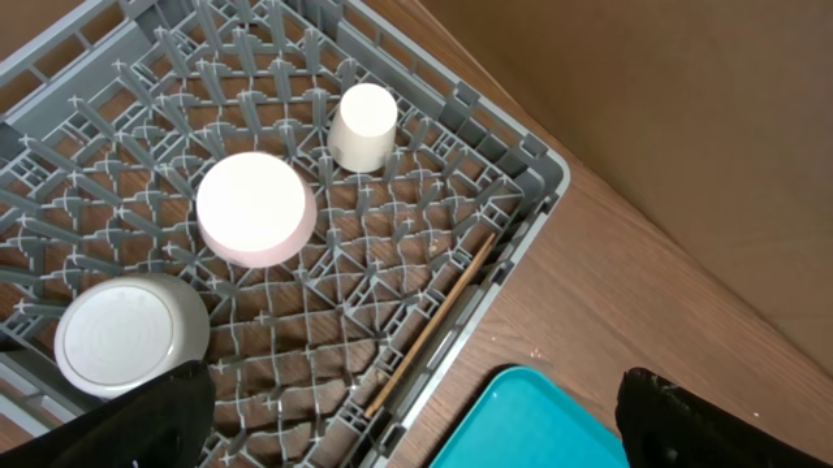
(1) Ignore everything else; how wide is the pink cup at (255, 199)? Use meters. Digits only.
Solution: 0.111
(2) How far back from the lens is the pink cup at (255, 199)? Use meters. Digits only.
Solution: 0.400
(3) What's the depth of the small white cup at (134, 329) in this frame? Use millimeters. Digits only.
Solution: 352
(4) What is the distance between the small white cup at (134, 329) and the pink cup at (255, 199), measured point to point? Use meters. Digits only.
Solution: 0.149
